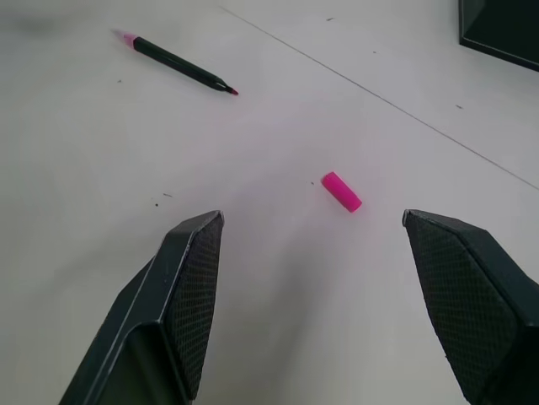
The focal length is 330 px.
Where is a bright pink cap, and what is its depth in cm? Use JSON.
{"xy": [332, 181], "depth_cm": 22.7}
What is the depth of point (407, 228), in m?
0.100
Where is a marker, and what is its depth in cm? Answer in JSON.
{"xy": [139, 44], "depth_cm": 25.1}
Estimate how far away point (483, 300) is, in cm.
6.3
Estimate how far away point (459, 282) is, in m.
0.071
